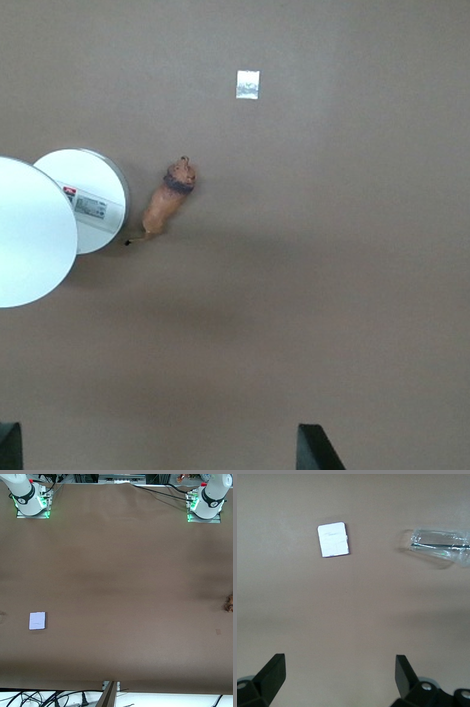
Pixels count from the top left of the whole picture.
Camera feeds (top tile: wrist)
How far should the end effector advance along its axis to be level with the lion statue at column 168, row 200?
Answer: 34.6 centimetres
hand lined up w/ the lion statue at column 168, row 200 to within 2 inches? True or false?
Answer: false
